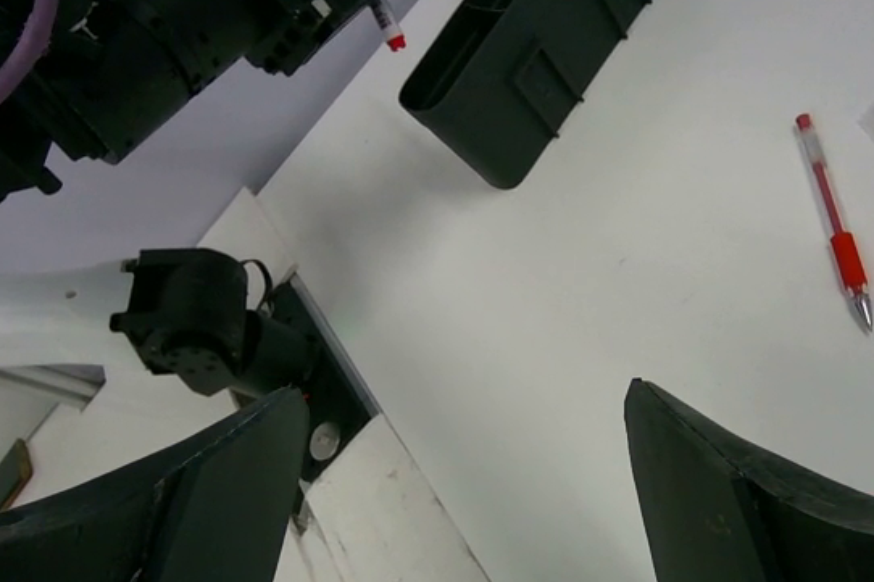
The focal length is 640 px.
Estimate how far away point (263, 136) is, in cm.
70.5
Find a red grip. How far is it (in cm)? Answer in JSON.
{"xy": [844, 245], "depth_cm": 31.8}
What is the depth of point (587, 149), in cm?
45.4
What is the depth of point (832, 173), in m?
0.344
